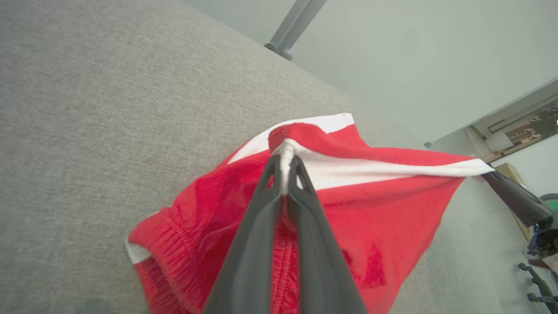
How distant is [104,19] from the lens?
0.180 meters

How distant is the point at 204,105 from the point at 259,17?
0.496 metres

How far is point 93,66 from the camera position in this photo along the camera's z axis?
0.153 m

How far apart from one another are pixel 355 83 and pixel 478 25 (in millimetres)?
401

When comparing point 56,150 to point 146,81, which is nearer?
point 56,150

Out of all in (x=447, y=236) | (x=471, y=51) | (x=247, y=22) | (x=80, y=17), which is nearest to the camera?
(x=80, y=17)

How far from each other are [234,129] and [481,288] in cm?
51.8

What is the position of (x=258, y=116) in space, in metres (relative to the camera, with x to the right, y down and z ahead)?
(-0.021, -0.036, 0.225)

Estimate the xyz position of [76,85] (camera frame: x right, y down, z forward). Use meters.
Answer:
(-0.137, -0.044, 0.139)

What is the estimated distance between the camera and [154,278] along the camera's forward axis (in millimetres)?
116

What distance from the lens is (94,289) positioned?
10.0 centimetres

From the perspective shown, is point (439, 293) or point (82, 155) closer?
point (82, 155)

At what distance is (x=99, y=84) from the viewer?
14.8 cm

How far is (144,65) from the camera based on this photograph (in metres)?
0.178

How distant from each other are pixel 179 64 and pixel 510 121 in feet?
17.066

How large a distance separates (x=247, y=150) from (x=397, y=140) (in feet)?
1.277

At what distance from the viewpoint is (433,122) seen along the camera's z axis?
102.1 cm

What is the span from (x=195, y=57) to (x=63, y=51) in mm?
105

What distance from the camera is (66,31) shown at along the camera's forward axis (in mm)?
154

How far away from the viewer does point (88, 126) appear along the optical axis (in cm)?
13.2

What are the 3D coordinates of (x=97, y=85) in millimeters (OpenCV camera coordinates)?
(-129, -46, 148)

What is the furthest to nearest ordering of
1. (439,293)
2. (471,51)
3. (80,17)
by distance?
(471,51), (439,293), (80,17)

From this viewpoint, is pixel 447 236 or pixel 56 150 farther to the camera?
pixel 447 236
